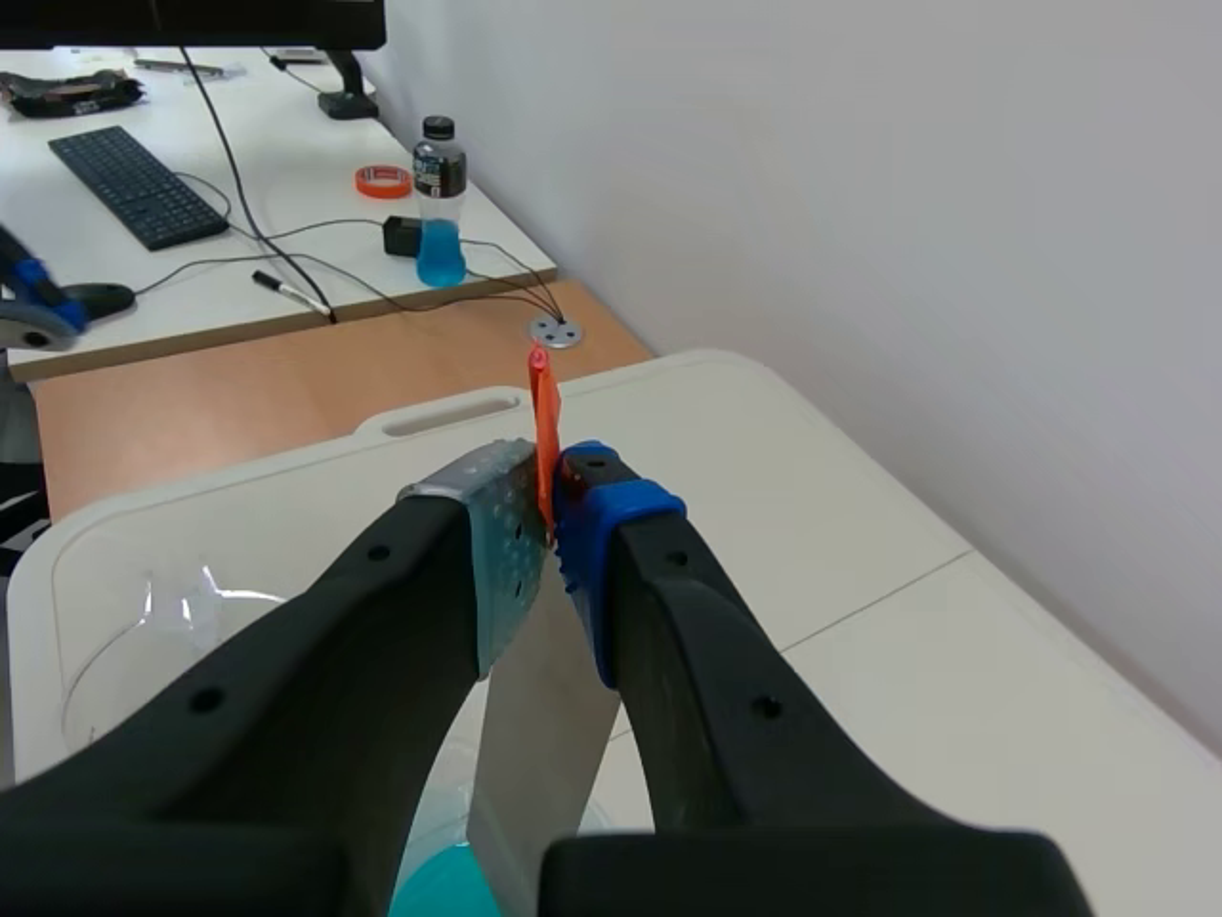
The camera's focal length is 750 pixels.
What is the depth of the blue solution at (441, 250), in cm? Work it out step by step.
Physical span ~ 8.7 cm
Edge pixels: (441, 220), (441, 285)
Apparent span = 285 - 220 = 65 px
Depth = focal length * physical span / apparent span = 750 * 8.7 / 65 = 100.4 cm
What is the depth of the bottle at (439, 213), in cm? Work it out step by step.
Physical span ~ 21.8 cm
Edge pixels: (439, 117), (439, 285)
Apparent span = 285 - 117 = 168 px
Depth = focal length * physical span / apparent span = 750 * 21.8 / 168 = 97.3 cm
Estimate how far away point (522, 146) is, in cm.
113.7
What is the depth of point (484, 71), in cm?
116.8
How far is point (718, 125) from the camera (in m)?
0.788
